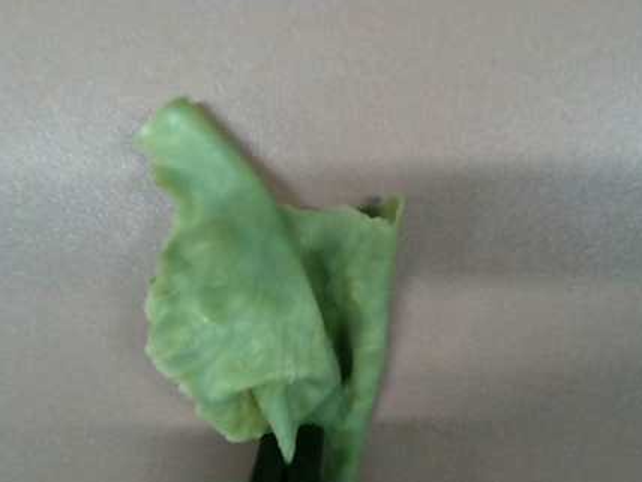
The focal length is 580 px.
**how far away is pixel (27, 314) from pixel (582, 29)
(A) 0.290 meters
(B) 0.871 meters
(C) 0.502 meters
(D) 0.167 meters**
(D) 0.167 meters

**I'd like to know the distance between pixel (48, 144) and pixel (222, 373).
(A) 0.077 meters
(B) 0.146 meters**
(A) 0.077 meters

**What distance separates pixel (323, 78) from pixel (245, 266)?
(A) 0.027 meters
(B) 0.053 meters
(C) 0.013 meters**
(B) 0.053 meters

